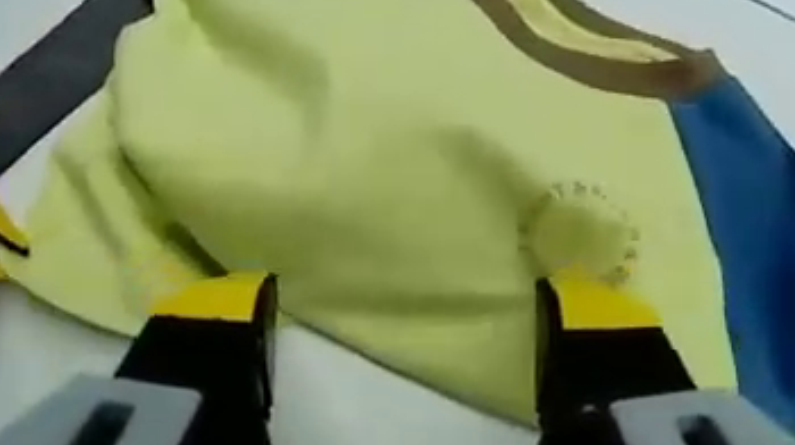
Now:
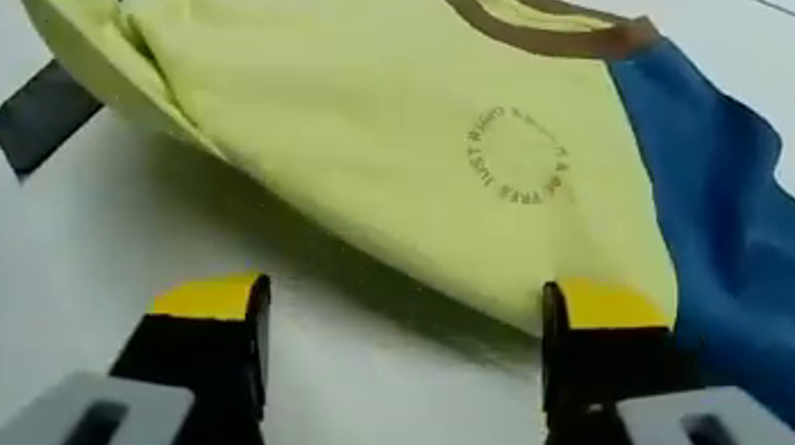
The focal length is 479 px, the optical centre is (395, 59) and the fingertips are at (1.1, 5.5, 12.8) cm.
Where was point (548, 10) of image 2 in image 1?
[601, 31]
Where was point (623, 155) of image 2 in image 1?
[687, 223]
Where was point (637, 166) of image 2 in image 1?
[702, 238]
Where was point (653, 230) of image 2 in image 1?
[718, 319]
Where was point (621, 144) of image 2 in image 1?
[685, 208]
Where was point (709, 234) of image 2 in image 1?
[775, 326]
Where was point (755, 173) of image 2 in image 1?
out of view
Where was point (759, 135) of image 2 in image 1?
out of view
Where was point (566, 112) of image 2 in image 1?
[622, 163]
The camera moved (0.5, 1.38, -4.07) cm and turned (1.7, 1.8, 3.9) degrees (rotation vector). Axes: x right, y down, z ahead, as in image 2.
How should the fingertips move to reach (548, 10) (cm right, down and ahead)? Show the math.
In image 1: (601, 31)
Lens distortion: too large to triangulate
Depth by eye ≈ 25.9 cm
Right of the camera ≈ 8.6 cm
Down from the camera ≈ -2.8 cm
From the fingertips = (right, down, depth) - fingertips = (8.6, -2.8, 25.9) - (1.1, 5.5, 12.8) = (7.5, -8.3, 13.1) cm
Between the fingers? no
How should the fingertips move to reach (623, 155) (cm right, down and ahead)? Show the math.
In image 1: (687, 223)
Lens distortion: too large to triangulate
Depth by eye ≈ 16.9 cm
Right of the camera ≈ 8.8 cm
Down from the camera ≈ 3.8 cm
From the fingertips = (right, down, depth) - fingertips = (8.8, 3.8, 16.9) - (1.1, 5.5, 12.8) = (7.7, -1.7, 4.1) cm
Between the fingers? no
